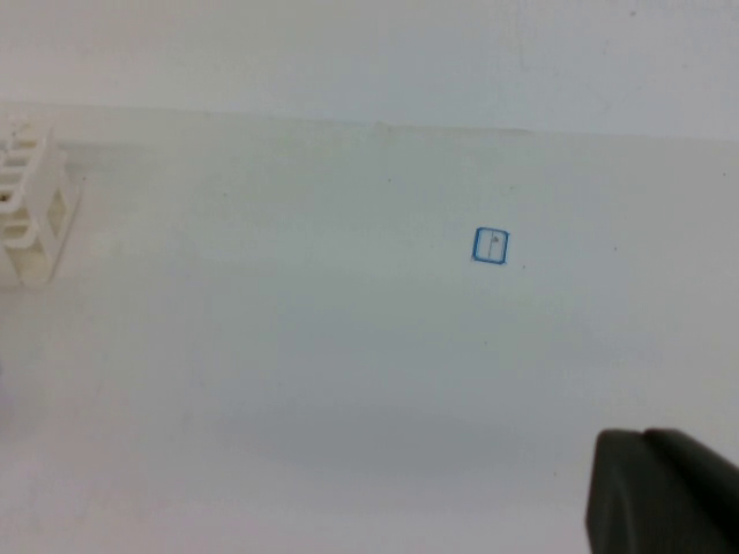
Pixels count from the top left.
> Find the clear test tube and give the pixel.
Clear test tube not visible
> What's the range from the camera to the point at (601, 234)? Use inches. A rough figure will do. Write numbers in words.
Twenty-two inches
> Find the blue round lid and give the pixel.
No blue round lid in this image
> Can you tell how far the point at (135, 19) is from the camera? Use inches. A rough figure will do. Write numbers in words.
Twenty-three inches
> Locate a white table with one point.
(288, 346)
